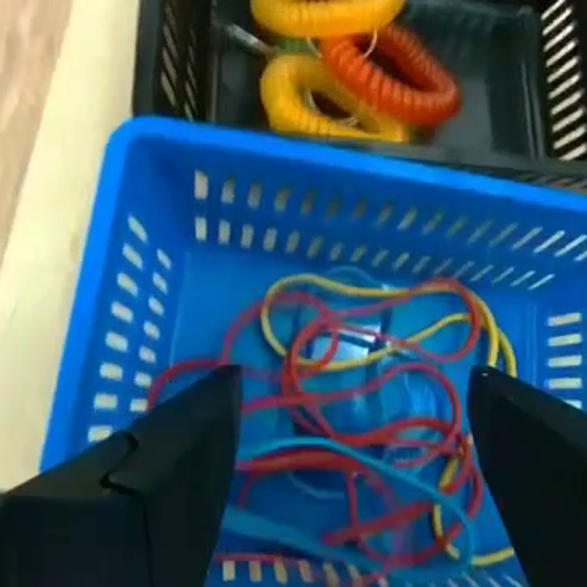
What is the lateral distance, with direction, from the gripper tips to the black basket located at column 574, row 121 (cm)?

right: 9 centimeters

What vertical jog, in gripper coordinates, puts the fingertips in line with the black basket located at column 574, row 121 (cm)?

up: 5 centimeters

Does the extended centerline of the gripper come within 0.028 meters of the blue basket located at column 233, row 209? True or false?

false

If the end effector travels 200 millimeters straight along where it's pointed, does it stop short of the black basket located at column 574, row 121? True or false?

false

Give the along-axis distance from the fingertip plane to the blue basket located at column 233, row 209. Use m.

around 0.05 meters

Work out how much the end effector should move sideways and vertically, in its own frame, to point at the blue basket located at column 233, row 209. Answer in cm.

left: 3 centimeters, up: 3 centimeters

